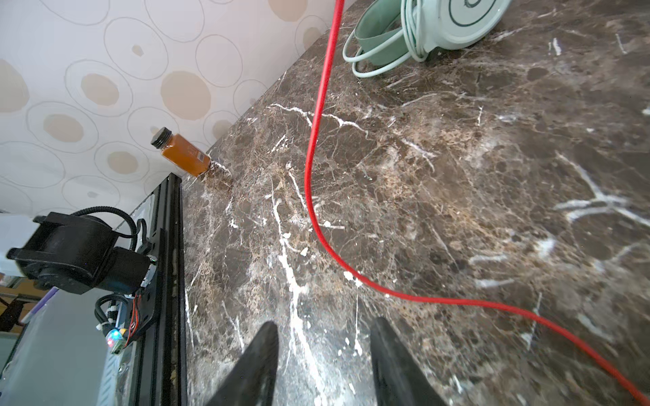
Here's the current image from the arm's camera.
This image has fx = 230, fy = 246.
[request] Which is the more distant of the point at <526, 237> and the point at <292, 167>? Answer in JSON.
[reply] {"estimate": "point at <292, 167>"}
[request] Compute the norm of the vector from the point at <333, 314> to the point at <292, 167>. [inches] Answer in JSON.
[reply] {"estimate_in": 8.4}
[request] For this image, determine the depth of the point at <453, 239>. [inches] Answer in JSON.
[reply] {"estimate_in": 7.4}
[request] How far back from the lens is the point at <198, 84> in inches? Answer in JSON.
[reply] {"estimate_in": 21.8}
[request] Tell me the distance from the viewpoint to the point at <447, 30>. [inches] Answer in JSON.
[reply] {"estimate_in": 10.4}
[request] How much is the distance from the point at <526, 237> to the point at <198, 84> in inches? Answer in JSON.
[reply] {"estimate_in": 26.1}
